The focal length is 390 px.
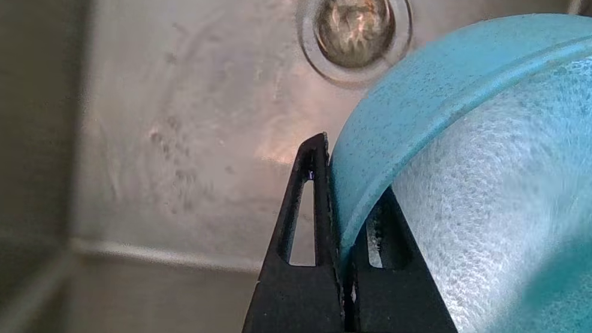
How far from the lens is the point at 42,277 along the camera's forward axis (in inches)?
12.92

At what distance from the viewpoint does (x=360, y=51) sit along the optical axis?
0.40m

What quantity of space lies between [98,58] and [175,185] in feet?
0.45

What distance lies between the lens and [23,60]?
0.815ft

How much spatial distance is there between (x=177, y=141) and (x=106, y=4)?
0.449ft

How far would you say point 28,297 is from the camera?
0.30 meters

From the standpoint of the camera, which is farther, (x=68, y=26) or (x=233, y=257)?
(x=233, y=257)

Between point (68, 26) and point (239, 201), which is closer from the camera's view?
point (68, 26)

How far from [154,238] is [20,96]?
0.641 feet

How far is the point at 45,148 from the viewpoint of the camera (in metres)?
0.30

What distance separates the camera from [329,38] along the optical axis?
0.39 metres

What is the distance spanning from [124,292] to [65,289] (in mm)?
48

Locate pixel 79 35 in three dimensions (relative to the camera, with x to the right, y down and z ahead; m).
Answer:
(-0.183, -0.111, 0.327)

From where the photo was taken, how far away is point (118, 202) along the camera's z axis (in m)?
0.39

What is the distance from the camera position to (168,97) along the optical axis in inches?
14.78

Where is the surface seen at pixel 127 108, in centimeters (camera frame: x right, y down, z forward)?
(-16.0, -5.6, 37.0)

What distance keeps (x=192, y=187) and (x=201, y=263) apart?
8.2 cm

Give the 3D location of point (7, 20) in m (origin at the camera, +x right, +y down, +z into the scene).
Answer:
(-0.168, -0.085, 0.224)

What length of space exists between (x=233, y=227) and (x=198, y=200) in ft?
0.16

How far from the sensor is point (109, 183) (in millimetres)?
381
